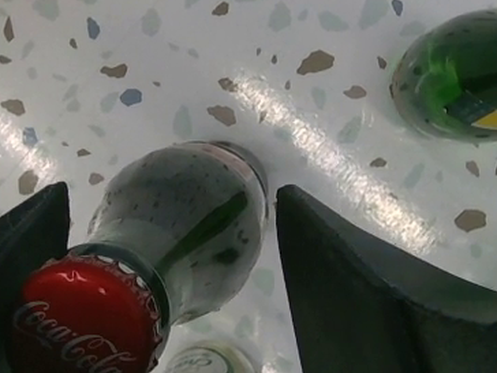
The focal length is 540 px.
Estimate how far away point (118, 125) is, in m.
0.381
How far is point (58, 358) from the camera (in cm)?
9.0
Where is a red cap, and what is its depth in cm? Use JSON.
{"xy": [85, 339], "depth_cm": 8.9}
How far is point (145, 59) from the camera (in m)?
0.378
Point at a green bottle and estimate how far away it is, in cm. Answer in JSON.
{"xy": [488, 75], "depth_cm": 22.4}
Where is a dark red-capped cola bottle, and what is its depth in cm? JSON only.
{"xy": [169, 253], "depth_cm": 12.2}
